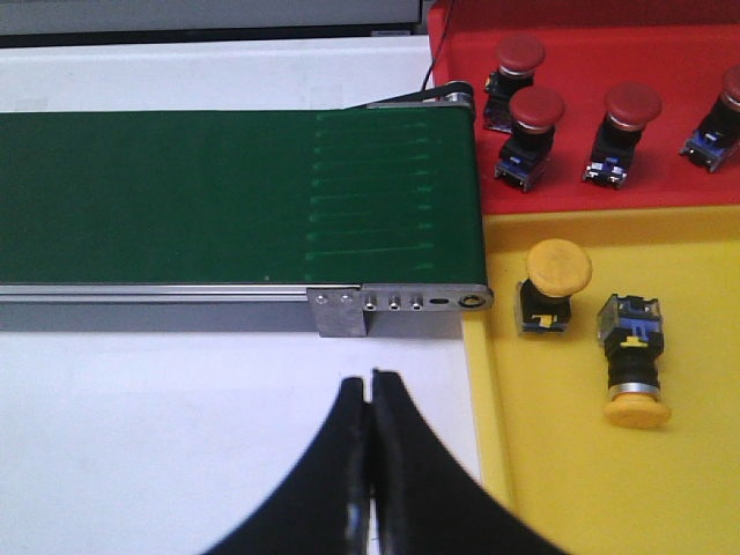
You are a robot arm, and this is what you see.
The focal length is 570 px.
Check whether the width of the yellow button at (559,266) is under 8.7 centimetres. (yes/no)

Yes.

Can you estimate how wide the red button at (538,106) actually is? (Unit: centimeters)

3.6 centimetres.

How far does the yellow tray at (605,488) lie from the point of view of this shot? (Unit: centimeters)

34.4 centimetres.

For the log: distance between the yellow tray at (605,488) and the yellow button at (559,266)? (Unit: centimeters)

13.6 centimetres.

